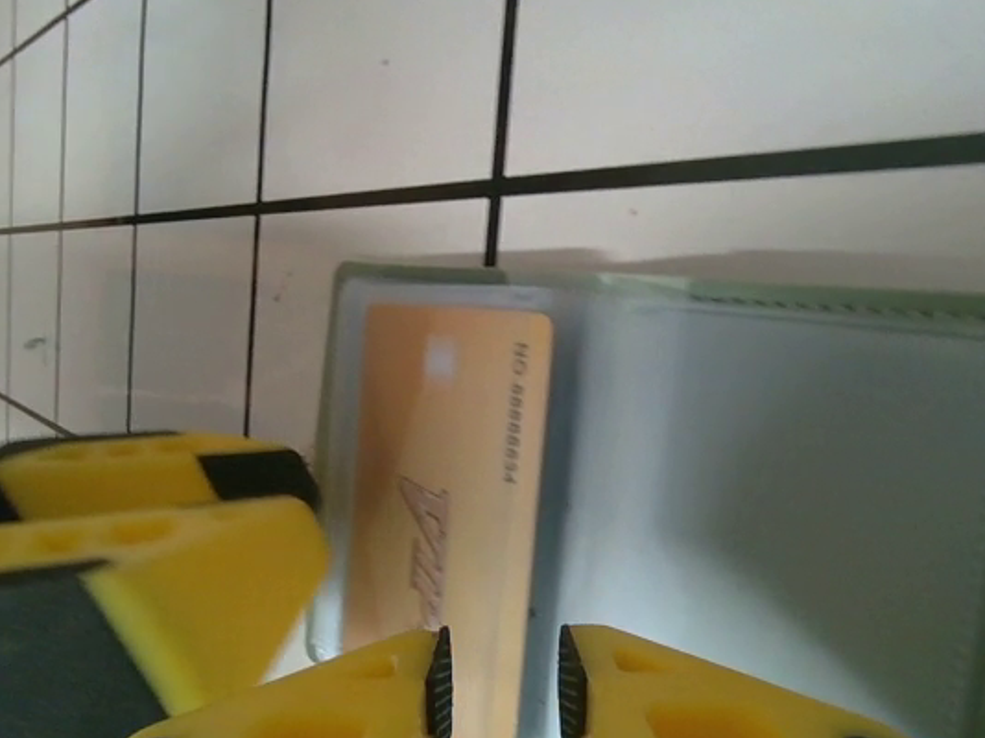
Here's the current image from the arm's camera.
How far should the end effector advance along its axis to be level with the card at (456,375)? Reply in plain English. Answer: Along the tool axis, the card at (456,375) sits beyond the tool tip by 57 mm.
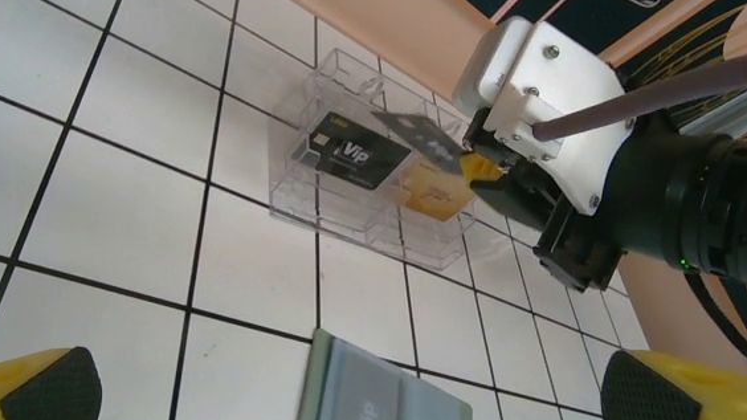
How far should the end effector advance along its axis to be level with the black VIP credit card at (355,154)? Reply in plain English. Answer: Along the tool axis, the black VIP credit card at (355,154) sits beyond the tool tip by 327 mm.
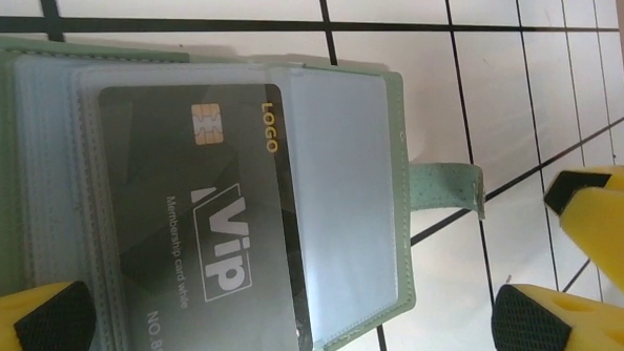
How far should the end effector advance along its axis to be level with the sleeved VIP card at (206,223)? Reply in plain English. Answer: Along the tool axis, the sleeved VIP card at (206,223) sits beyond the tool tip by 23 mm.
